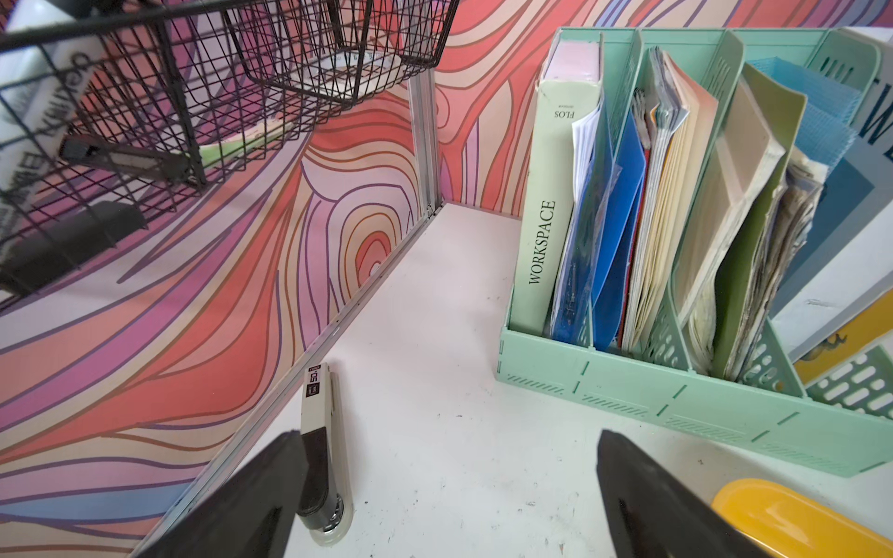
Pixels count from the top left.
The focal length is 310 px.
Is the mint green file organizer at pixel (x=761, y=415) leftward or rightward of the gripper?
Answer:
right
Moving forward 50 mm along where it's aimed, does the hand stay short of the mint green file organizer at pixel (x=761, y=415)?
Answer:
yep
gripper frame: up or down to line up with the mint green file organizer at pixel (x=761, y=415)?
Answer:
down
